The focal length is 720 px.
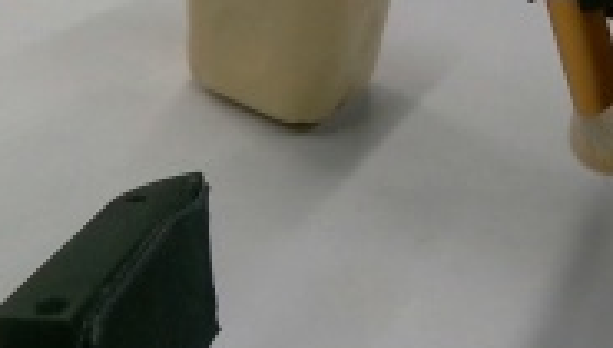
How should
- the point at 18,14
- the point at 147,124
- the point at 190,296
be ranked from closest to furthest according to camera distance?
the point at 190,296, the point at 147,124, the point at 18,14

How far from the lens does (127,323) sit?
3.17 inches

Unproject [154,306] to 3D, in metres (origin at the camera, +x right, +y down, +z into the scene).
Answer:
(-0.018, 0.016, 0.088)

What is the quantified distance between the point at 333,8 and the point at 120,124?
0.12m

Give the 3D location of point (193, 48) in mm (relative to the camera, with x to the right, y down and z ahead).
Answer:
(-54, -61, 368)

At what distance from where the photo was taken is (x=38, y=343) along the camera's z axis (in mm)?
72

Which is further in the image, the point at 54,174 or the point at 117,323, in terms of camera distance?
the point at 54,174

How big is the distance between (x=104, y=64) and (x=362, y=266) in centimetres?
18.6

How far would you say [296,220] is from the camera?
0.32 meters

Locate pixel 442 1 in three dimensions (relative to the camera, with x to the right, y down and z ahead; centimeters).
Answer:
(9.7, -12.1, 50.6)

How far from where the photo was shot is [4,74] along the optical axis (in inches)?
14.90

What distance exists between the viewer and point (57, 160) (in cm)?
33.3

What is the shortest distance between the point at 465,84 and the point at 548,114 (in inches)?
2.05

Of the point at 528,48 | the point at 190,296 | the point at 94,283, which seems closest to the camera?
the point at 94,283

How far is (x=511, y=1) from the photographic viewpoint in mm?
521

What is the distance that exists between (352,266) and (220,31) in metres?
0.13

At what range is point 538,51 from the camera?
46.7cm

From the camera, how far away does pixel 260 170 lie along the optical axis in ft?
1.12

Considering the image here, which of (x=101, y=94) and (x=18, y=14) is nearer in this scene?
(x=101, y=94)

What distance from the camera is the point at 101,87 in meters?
0.38

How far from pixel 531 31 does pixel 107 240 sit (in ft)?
1.48

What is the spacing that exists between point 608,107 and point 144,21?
303 millimetres

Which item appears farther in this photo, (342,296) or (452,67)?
(452,67)
